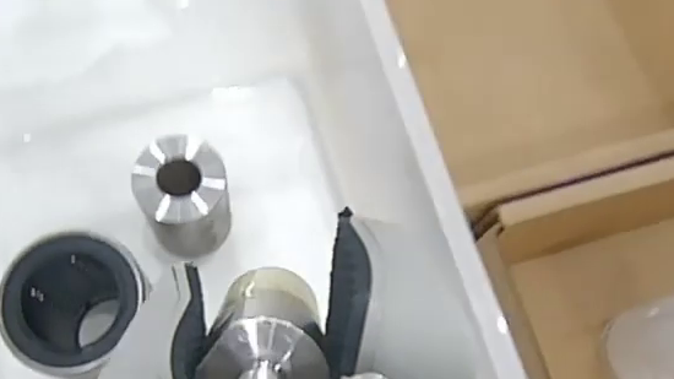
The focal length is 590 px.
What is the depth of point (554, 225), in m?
0.236
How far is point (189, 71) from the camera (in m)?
0.283
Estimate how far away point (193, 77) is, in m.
0.288
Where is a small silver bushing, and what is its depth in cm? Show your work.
Location: (178, 176)
Edges: (145, 214), (226, 174)
Size in pixels = √((226 − 145)² + (214 − 174)²) = 90 px
Physical size ≈ 3.6 cm
Distance from the camera = focal length × physical size / size in pixels = 590 × 3.6 / 90 = 23.6 cm
